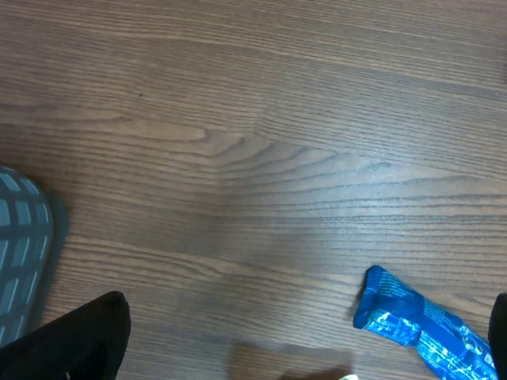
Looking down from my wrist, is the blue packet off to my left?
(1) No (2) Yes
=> 1
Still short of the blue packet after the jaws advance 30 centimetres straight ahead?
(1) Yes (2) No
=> 2
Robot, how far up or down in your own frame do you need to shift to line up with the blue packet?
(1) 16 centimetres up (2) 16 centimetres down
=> 2
